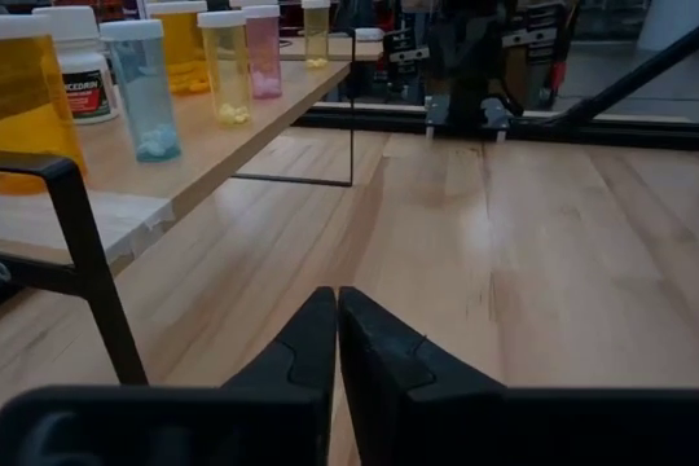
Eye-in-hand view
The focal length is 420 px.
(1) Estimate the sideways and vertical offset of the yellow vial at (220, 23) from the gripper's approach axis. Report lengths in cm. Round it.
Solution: 5 to the left, then 9 up
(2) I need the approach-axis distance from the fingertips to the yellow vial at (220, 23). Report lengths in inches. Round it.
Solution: 6
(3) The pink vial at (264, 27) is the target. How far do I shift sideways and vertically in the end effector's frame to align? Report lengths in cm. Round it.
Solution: 4 to the left, then 9 up
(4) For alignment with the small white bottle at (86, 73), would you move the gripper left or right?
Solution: left
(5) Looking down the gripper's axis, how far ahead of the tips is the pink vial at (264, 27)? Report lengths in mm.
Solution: 227
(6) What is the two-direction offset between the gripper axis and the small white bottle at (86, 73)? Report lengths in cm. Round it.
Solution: 15 to the left, then 6 up
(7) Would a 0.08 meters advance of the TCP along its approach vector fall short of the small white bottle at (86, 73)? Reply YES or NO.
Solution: YES
